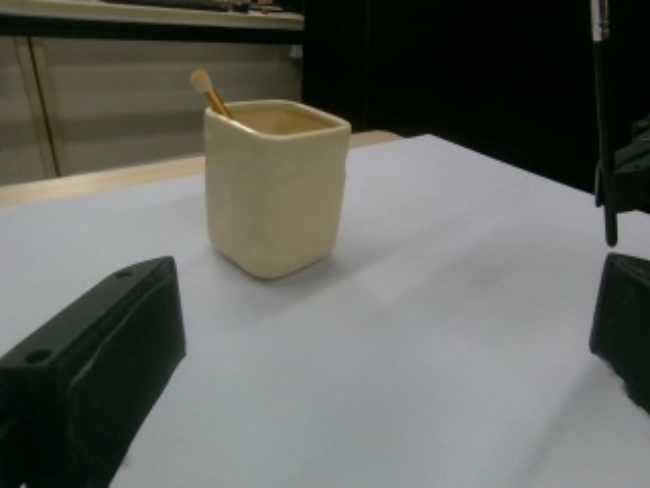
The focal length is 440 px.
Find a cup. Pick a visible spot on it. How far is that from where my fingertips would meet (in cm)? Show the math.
Where the fingertips would meet: at (381, 273), depth ≈ 11.4 cm
Cup: at (275, 147), depth ≈ 26.7 cm
Ahead = object depth - fingertip depth = 26.7 - 11.4 = 15.3 cm
Right of the fingertips ≈ -5.1 cm
Down from the fingertips ≈ -6.6 cm
Distance = sqrt(ahead^2 + right^2 + down^2) = sqrt(15.3^2 + (-5.1)^2 + (-6.6)^2) = 17.4 cm
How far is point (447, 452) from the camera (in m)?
0.22
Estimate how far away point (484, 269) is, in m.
0.38
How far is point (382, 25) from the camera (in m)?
1.44
